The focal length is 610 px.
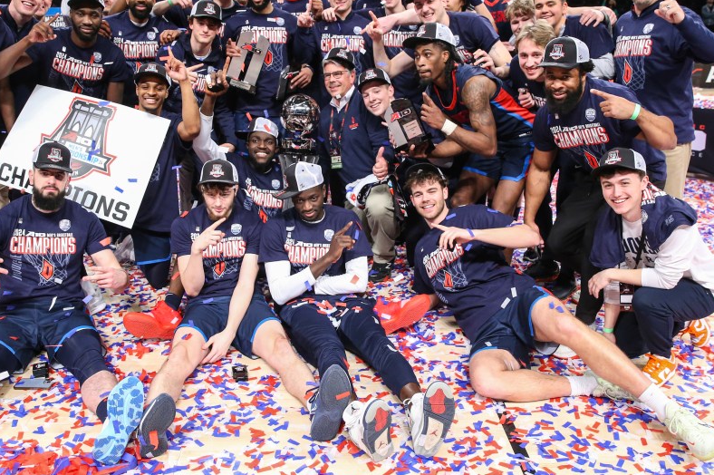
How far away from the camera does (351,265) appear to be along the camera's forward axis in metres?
4.00

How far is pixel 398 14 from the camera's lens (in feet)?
17.9

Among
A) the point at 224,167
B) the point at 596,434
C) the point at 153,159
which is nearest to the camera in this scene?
the point at 596,434

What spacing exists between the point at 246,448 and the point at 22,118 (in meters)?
3.42

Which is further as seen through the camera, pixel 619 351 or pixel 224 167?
pixel 224 167

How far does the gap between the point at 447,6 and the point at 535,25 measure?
1.64 m

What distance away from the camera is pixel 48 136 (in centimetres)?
474

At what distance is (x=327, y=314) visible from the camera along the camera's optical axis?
3872 mm

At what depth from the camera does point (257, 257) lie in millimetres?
3960

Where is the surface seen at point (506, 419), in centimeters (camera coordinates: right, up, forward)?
(79, -95, 329)

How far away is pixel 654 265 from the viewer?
3634mm

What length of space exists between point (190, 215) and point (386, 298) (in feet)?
5.39

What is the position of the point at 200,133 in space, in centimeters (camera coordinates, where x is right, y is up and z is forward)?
(-128, 85, 491)

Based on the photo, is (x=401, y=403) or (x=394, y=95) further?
(x=394, y=95)

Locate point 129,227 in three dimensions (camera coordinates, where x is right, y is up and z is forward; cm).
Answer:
(-173, 8, 454)

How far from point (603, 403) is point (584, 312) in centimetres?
89

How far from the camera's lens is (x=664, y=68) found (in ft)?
15.4

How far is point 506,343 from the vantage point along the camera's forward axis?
364 cm

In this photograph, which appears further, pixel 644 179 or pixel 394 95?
pixel 394 95

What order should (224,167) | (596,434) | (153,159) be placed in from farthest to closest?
(153,159), (224,167), (596,434)

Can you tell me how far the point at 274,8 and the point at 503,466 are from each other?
4.42 m

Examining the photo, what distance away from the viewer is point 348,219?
13.6 feet

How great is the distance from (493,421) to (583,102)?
2161mm
